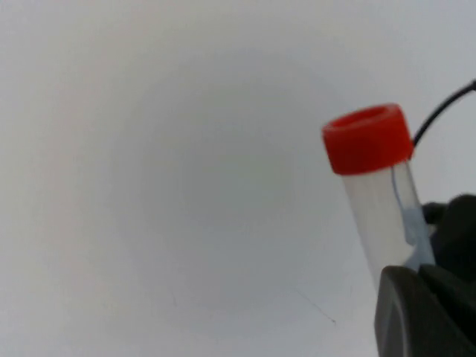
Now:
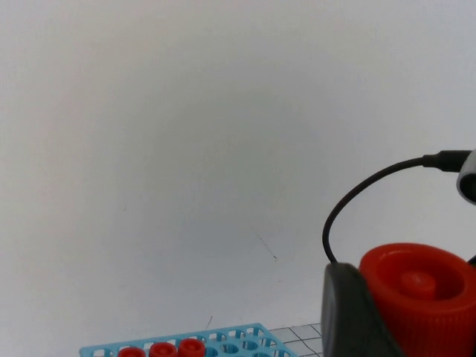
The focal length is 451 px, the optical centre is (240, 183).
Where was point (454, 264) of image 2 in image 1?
moved
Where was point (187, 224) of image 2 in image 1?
[236, 304]
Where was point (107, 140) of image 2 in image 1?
[143, 243]
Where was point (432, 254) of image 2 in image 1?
moved
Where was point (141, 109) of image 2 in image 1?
[168, 207]
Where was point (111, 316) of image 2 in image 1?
out of view
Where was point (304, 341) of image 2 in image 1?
out of view
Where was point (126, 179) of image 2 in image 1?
[169, 275]
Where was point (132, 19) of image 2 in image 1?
[142, 131]
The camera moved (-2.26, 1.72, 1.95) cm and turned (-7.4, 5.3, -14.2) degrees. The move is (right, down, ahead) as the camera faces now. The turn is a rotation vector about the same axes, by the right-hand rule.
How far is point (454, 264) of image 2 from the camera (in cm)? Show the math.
Match in image 1: it moved, so can't triangulate
Estimated depth ≈ 11.0 cm
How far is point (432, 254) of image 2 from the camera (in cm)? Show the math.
Match in image 1: it moved, so can't triangulate
Estimated depth ≈ 11.3 cm
